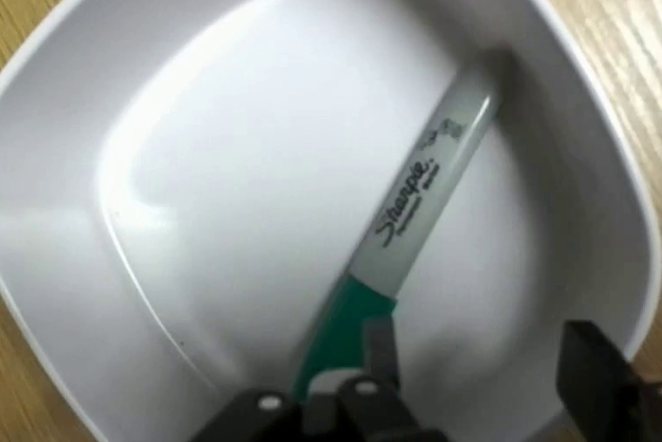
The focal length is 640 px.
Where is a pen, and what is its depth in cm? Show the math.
Location: (410, 206)
Edge pixels: (371, 222), (420, 250)
Apparent size = √((420 − 371)² + (250 − 222)²) = 56 px
Physical size ≈ 2.1 cm
Distance = focal length × physical size ÷ apparent size = 640 × 2.1 ÷ 56 = 24.0 cm
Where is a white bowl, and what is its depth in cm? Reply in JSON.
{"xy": [223, 184], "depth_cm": 24.1}
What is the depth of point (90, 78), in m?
0.220
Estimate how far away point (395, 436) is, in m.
0.100
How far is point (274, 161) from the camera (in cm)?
23.7
